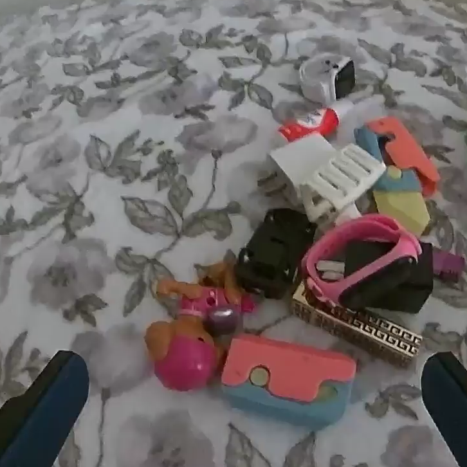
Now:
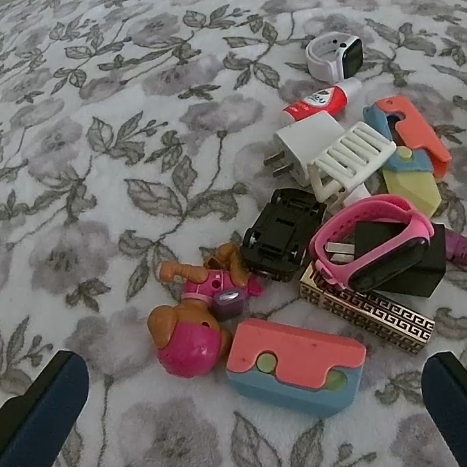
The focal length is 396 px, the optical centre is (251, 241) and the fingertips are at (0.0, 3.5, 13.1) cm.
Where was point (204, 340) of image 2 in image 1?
[199, 355]
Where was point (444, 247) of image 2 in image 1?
[431, 265]
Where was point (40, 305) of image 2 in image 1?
[39, 319]
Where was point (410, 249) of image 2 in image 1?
[399, 267]
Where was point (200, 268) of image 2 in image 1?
[195, 285]
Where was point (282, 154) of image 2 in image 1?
[275, 174]
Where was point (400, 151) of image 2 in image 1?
[390, 171]
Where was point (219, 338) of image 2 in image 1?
[213, 352]
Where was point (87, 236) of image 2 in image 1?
[84, 252]
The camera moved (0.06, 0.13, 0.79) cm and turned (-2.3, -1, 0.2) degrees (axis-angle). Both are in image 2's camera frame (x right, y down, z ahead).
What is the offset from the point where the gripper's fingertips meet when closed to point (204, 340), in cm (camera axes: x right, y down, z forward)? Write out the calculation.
Match in image 1: (199, 355)
Lens distortion: small
Corrected for the turn = (199, 355) rotated by (2.3, 1, -0.2) degrees = (207, 338)
Disparity in x = 207 − 204 = 3 px, too small to triangulate
Depth ≈ 19.7 cm
Right of the camera = (x − centre x) × depth / focal length = (204 − 251) × 19.7 / 396 = -2.3 cm
Down from the camera = (y − centre y) × depth / focal length = (340 − 241) × 19.7 / 396 = 4.9 cm
From the fingertips = (right, down, depth) − fingertips = (-2.3, 4.9, 19.7) − (0.0, 3.5, 13.1) = (-2.3, 1.4, 6.6) cm
Between the fingers? no
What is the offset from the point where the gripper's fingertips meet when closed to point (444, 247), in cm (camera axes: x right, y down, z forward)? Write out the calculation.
Match in image 1: (431, 265)
Lens distortion: too large to triangulate
Depth ≈ 19.8 cm
Right of the camera ≈ 10.5 cm
Down from the camera ≈ 0.3 cm
From the fingertips = (right, down, depth) − fingertips = (10.5, 0.3, 19.8) − (0.0, 3.5, 13.1) = (10.5, -3.2, 6.7) cm
Between the fingers? no
